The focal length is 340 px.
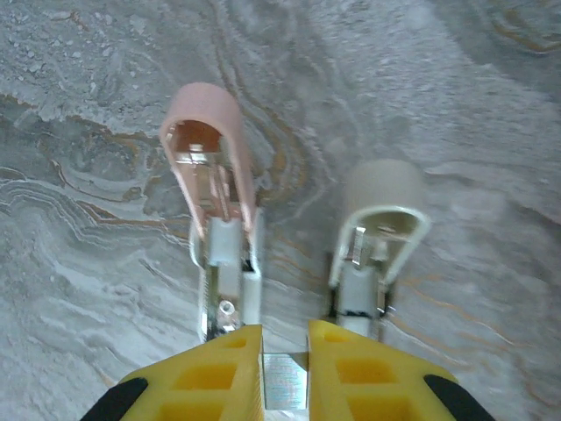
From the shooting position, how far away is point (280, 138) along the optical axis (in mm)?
162

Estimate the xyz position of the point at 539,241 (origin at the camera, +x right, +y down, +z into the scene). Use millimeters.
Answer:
(115, 14, 151)

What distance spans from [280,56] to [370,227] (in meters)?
0.109

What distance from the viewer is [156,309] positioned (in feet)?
0.526

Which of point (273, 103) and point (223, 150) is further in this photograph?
point (273, 103)

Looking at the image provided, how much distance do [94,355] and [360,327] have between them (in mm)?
125

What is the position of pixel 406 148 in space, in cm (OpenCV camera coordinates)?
(5.7, -2.9, 15.8)

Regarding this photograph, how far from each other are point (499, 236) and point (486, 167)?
0.031 meters

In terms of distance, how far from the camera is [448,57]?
15.9 centimetres

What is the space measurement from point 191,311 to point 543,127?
0.182 meters

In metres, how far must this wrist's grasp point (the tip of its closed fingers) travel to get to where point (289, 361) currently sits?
0.006

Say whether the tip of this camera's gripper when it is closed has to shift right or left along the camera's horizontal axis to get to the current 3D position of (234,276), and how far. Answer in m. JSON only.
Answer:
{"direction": "left", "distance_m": 0.020}

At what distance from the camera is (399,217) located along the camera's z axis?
0.090 meters

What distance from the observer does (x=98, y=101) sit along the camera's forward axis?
0.170 m

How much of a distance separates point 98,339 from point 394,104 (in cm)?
17.9

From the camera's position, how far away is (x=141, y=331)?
160mm

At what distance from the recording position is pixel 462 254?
15.3 centimetres

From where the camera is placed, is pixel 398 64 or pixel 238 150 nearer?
pixel 238 150

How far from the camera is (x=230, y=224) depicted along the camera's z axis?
5.46 inches

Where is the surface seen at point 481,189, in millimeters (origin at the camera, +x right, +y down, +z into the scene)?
(91, -10, 154)

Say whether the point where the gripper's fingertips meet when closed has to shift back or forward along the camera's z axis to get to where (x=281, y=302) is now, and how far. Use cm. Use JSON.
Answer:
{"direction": "forward", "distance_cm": 6.3}

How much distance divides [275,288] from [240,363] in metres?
0.088

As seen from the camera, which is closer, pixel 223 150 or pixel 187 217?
pixel 223 150

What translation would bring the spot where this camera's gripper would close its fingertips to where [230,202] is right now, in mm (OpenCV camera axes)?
(-21, -39, 41)

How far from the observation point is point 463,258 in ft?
0.500
